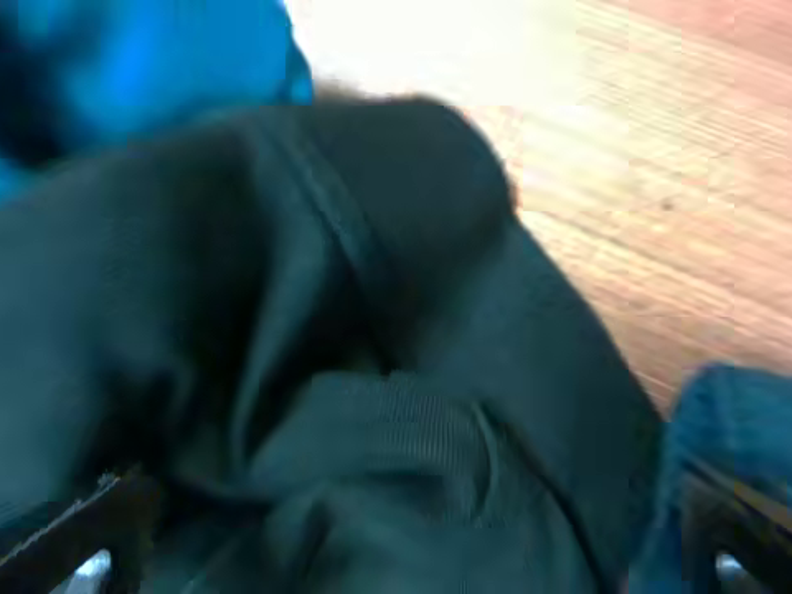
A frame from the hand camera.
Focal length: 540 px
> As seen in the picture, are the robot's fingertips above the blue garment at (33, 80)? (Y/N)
N.
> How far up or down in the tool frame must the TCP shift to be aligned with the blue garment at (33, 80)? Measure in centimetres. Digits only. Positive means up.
6.5
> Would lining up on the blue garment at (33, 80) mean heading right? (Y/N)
N.
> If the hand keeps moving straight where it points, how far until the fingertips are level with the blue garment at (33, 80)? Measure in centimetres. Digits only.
4.3
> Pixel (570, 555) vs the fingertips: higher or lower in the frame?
Lower.
